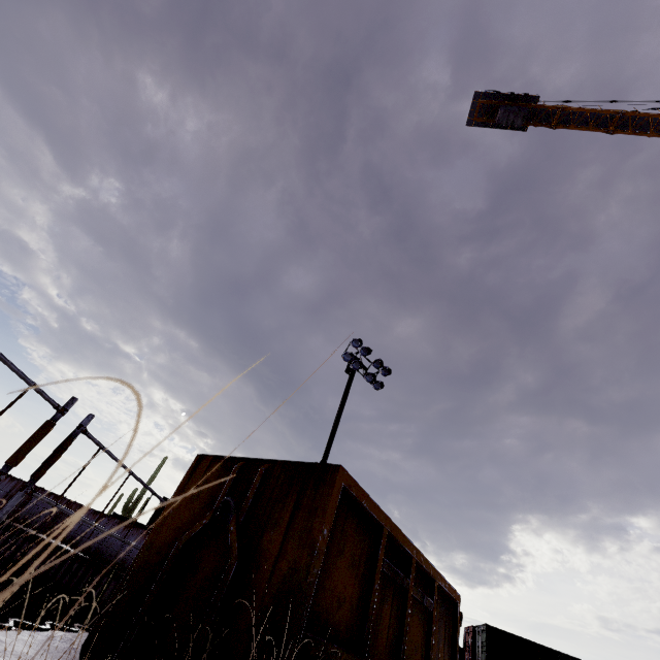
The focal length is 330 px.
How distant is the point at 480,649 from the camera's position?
23828 mm

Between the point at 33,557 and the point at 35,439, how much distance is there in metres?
25.1

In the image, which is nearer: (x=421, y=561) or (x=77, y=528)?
(x=421, y=561)

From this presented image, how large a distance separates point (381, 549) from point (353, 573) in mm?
414

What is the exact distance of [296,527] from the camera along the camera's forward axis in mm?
2428

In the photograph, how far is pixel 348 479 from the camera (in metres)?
2.69

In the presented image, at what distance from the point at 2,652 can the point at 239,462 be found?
5.91ft

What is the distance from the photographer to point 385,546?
3164 millimetres

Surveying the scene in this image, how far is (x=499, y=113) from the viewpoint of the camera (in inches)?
1375

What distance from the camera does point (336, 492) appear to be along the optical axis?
253cm

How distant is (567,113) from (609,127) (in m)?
4.41

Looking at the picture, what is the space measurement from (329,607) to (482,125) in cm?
4750

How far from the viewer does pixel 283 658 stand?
1.88 metres

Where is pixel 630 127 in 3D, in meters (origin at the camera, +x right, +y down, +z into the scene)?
(31.06, -20.94, 34.09)

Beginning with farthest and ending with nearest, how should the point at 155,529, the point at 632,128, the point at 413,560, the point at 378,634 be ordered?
the point at 632,128, the point at 413,560, the point at 155,529, the point at 378,634

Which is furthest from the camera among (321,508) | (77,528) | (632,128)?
(632,128)

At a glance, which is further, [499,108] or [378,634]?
[499,108]

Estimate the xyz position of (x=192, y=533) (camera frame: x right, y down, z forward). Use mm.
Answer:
(-1144, 1692, 2742)

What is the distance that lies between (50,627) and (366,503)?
321 centimetres

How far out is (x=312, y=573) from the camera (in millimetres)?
2174

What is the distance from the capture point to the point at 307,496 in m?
2.57

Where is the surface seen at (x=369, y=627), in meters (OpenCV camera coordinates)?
(0.32, 2.38, 2.64)

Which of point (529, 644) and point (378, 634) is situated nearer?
point (378, 634)
